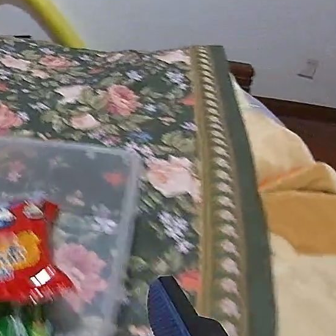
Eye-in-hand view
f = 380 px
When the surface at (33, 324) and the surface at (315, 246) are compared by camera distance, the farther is the surface at (315, 246).
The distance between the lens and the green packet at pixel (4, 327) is 20cm.
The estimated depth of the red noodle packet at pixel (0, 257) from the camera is 22cm.
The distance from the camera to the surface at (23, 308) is 21cm.
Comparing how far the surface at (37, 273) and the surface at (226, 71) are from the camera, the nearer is the surface at (37, 273).
